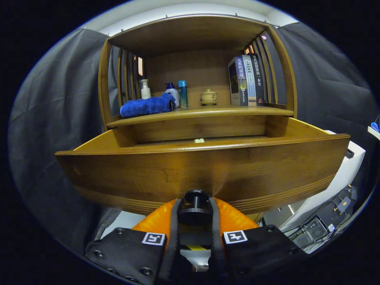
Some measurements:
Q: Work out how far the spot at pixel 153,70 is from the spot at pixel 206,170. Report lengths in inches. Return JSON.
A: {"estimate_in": 27.1}
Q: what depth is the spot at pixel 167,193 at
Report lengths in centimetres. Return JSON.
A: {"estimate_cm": 14.7}
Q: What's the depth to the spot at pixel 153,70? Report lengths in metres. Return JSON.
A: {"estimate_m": 0.575}
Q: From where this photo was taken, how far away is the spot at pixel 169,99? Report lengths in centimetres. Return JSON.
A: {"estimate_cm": 39.6}
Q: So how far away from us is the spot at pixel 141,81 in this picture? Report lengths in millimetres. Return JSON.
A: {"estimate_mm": 521}
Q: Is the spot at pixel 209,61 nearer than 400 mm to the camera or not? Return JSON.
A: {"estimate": false}
